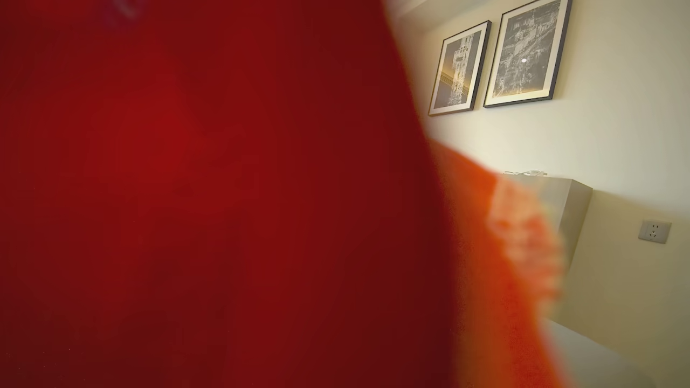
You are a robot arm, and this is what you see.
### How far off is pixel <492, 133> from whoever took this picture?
From the viewpoint of this photo, pixel <492, 133> is 5.2 feet away.

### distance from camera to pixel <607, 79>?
The range from the camera to pixel <607, 79> is 3.8 feet.

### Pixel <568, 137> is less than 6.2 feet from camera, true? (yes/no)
yes

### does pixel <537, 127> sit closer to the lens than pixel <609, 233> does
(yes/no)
no

